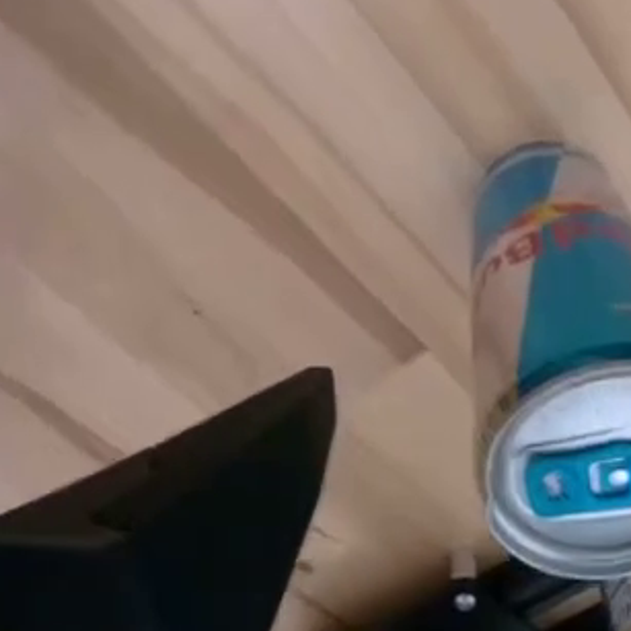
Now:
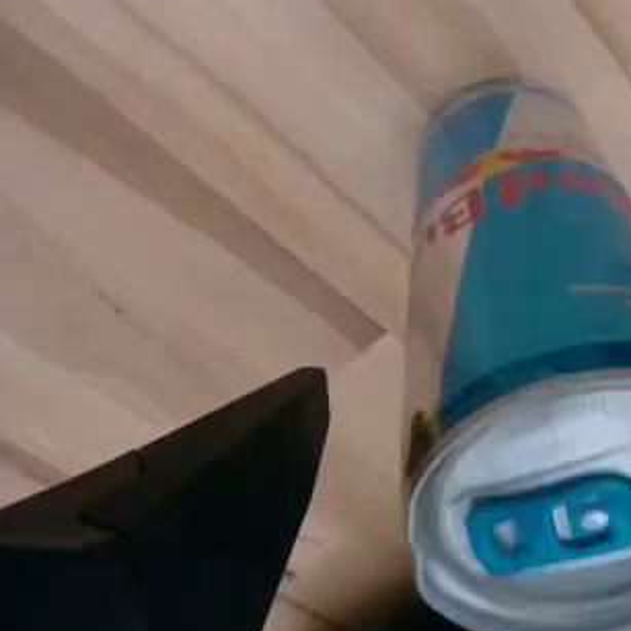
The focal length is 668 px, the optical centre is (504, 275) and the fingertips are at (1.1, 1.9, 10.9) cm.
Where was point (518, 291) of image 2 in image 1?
[573, 308]
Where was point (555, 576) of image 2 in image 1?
[587, 523]
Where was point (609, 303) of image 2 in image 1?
out of view
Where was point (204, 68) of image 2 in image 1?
[299, 112]
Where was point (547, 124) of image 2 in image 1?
[588, 184]
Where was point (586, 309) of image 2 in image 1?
[622, 319]
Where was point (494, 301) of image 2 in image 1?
[555, 313]
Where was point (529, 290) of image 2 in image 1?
[581, 308]
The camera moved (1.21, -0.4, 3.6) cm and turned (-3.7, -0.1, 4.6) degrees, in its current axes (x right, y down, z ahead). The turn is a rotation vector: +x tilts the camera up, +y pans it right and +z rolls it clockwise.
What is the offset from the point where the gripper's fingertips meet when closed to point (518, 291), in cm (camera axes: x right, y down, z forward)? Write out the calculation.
Same point in image 1: (573, 308)
Lens distortion: small
Corrected for the turn = (573, 308) rotated by (3.7, 0.1, -4.6) degrees = (575, 259)
Shift in x = 575 - 518 = 57 px
Pixels from centre = 575 - 504 = 71 px
Depth = (focal length × move right - pixels from centre × move ahead) / shift = (668 × 1.21 - 71 × 3.6) / 57 = (808.28 - 255.6) / 57 = 552.68 / 57 = 9.7 cm
Right of the camera = (x - centre x) × depth / focal length = (518 - 504) × 9.7 / 668 = 0.2 cm
Down from the camera = (y - centre y) × depth / focal length = (291 - 275) × 9.7 / 668 = 0.2 cm
From the fingertips = (right, down, depth) - fingertips = (0.2, 0.2, 9.7) - (1.1, 1.9, 10.9) = (-0.9, -1.7, -1.2) cm
Is that point where the fingertips would close? no
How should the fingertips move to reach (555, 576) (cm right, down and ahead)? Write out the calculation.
Same point in image 1: (587, 523)
Lens distortion: small
Corrected for the turn = (587, 523) rotated by (3.7, 0.1, -4.6) degrees = (604, 468)
Shift in y = 468 - 576 = -108 px
Pixels from centre = 468 - 275 = 193 px
Depth = (focal length × move down - pixels from centre × move ahead) / shift = (668 × (-0.4) - 193 × 3.6) / (-108) = (-267.2 - 694.8) / (-108) = -962 / (-108) = 8.9 cm
Right of the camera = (x - centre x) × depth / focal length = (555 - 504) × 8.9 / 668 = 0.7 cm
Down from the camera = (y - centre y) × depth / focal length = (576 - 275) × 8.9 / 668 = 4.0 cm
From the fingertips = (right, down, depth) - fingertips = (0.7, 4.0, 8.9) - (1.1, 1.9, 10.9) = (-0.4, 2.1, -2.0) cm
Is that point where the fingertips would close? maybe
